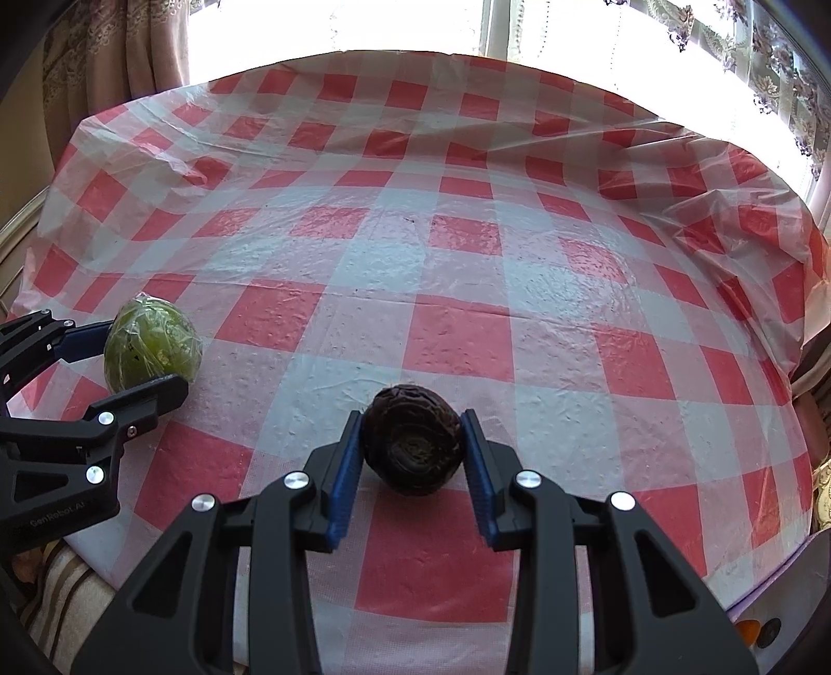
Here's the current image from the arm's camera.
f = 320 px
Input: Suppose the dark wrinkled fruit seen at column 411, row 432 stays put and the green fruit seen at column 151, row 340 is blown toward it. Would the green fruit seen at column 151, row 340 drift to the right in the photo?
Output: Yes.
Input: A tray lid slides in from the camera's right side. Which is hidden first: the green fruit seen at column 151, row 340 or the dark wrinkled fruit seen at column 411, row 432?
Output: The dark wrinkled fruit.
